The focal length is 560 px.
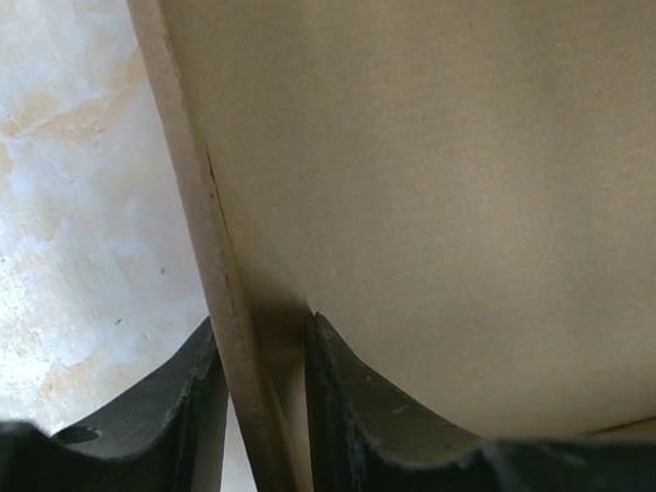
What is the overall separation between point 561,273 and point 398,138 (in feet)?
0.194

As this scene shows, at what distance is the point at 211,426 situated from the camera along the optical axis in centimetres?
10.3

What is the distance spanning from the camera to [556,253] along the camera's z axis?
15.9 centimetres

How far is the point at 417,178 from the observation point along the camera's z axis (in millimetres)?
148

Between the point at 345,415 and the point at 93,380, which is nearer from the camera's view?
the point at 345,415

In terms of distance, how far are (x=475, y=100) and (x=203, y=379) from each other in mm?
98

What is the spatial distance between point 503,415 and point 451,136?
0.268 feet

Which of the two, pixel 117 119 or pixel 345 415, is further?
pixel 117 119

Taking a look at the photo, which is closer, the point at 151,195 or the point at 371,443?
the point at 371,443

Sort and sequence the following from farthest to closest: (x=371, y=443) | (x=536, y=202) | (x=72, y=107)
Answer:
(x=536, y=202) > (x=72, y=107) > (x=371, y=443)

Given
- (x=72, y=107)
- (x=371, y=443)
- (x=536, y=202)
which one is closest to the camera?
(x=371, y=443)

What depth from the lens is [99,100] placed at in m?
0.134

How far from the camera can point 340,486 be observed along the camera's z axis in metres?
0.076

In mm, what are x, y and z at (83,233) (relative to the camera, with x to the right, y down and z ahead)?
(-63, -3, 139)

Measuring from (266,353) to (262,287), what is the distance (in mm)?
19

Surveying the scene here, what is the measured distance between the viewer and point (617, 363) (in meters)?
0.170

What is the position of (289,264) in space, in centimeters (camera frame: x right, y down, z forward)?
(-1.0, 0.5, 14.8)

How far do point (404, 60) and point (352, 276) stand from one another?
5.6 cm

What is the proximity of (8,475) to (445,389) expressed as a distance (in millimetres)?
144

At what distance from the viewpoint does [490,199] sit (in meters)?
0.153

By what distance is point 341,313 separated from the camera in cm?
15.3

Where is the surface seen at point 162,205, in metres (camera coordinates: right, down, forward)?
(-0.043, -0.011, 0.141)

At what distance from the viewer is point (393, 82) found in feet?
0.467
